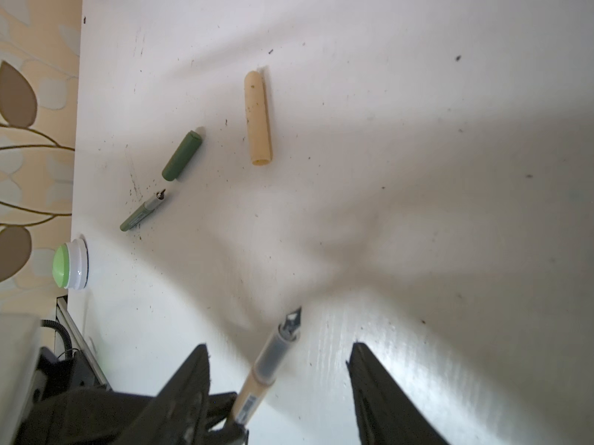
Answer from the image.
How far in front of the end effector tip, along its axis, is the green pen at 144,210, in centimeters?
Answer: Approximately 18.9cm
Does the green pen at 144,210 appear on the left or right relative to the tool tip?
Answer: Left
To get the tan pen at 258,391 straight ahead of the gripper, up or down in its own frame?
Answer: Down
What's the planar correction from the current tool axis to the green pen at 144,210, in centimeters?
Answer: 14.8cm to the left, 3.2cm down
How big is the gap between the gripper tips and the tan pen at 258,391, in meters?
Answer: Approximately 0.037m
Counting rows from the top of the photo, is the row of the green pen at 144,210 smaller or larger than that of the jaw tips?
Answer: Smaller
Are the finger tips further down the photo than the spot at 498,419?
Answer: No
